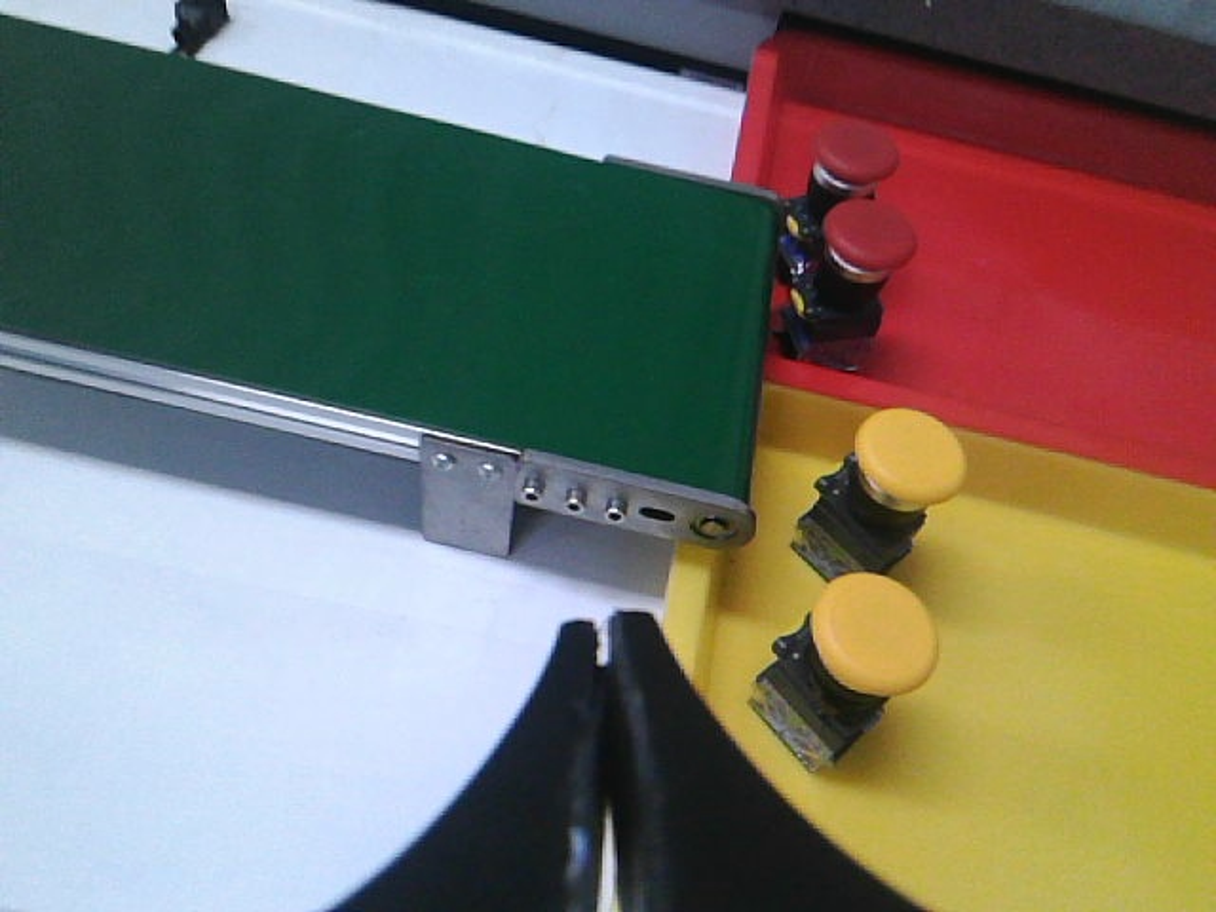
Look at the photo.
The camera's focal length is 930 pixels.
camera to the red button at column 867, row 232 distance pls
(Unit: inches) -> 14.8 in
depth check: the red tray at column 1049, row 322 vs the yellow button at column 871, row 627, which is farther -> the red tray
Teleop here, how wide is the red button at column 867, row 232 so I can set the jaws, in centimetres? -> 3.6 cm
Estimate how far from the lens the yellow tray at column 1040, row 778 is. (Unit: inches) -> 13.2 in
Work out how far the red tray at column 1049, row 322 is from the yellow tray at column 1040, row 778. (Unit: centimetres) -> 23.4 cm
